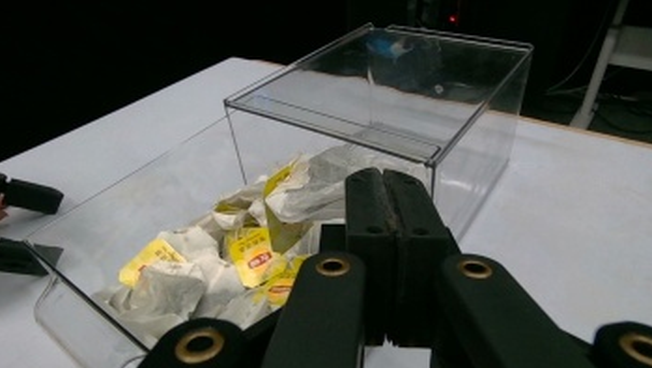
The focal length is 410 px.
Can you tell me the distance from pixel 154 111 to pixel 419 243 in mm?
527

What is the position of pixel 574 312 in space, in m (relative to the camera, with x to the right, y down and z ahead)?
(0.157, 0.081, 0.245)

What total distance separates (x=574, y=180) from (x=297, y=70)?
0.258 m

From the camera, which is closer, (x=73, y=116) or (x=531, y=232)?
(x=531, y=232)

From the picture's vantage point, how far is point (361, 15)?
1445 mm

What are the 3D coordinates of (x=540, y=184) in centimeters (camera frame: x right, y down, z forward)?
(18.9, 0.0, 34.7)

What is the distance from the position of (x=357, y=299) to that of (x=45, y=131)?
1.070 m

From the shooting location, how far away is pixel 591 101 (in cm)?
157.6

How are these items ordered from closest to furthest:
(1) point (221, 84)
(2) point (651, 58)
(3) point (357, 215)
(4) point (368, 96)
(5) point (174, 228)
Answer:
1. (3) point (357, 215)
2. (5) point (174, 228)
3. (4) point (368, 96)
4. (1) point (221, 84)
5. (2) point (651, 58)

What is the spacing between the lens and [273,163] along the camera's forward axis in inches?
11.44

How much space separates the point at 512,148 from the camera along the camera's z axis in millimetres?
395

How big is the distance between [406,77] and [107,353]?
327mm

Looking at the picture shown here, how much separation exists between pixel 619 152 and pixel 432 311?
39.6cm

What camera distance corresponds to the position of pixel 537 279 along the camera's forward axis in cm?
26.8

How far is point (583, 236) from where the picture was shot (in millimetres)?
294

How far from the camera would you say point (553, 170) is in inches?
14.18

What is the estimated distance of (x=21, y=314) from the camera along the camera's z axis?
11.33 inches

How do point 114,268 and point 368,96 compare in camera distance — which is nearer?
point 114,268

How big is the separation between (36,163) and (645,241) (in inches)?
22.92

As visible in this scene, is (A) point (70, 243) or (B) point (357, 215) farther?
(A) point (70, 243)

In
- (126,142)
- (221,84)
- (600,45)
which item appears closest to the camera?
(126,142)

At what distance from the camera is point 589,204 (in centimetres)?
32.1

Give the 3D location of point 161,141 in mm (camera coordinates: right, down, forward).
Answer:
(-187, -49, 473)
